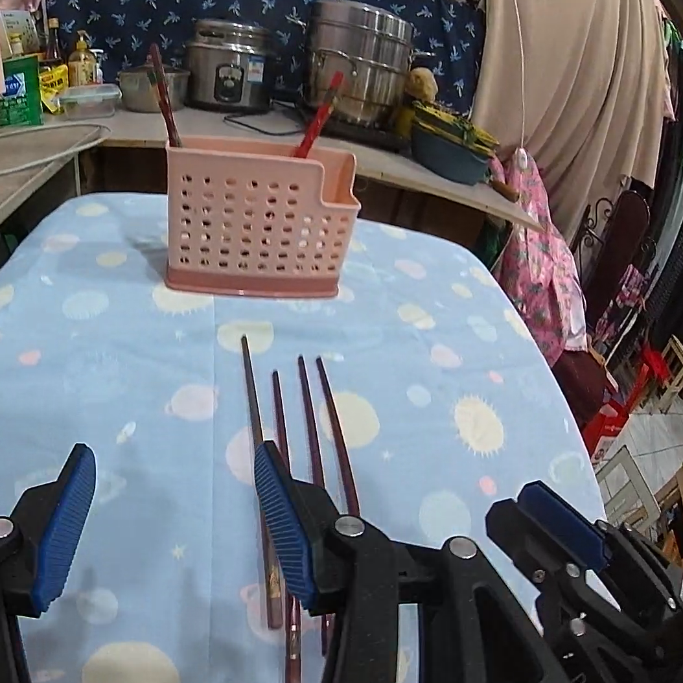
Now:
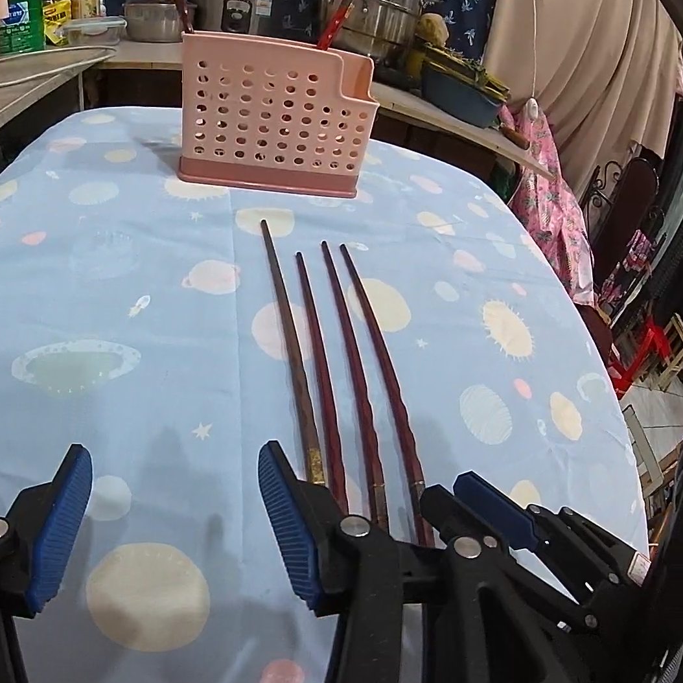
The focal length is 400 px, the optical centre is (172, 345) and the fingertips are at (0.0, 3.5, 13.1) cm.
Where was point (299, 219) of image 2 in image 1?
[278, 332]
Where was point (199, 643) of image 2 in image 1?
out of view
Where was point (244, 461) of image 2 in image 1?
[214, 578]
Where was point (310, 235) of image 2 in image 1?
[287, 349]
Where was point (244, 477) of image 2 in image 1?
[212, 593]
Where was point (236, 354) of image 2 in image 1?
[211, 480]
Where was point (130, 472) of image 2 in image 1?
[117, 584]
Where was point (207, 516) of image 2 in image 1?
[180, 621]
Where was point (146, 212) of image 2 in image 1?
[133, 329]
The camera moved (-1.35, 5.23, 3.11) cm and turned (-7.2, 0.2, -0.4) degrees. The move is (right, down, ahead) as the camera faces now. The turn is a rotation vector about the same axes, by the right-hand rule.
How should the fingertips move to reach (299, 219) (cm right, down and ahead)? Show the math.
In image 1: (278, 332)
Lens distortion: too large to triangulate
Estimated depth ~ 32.2 cm
Right of the camera ~ 11.0 cm
Down from the camera ~ -10.9 cm
From the fingertips = (right, down, depth) - fingertips = (11.0, -10.9, 32.2) - (0.0, 3.5, 13.1) = (11.0, -14.4, 19.1) cm
Between the fingers? no
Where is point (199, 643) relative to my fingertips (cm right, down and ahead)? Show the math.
In image 1: out of view, so can't triangulate
Estimated depth ~ 13.6 cm
Right of the camera ~ 1.2 cm
Down from the camera ~ 12.7 cm
From the fingertips = (right, down, depth) - fingertips = (1.2, 12.7, 13.6) - (0.0, 3.5, 13.1) = (1.2, 9.2, 0.5) cm
Between the fingers? no
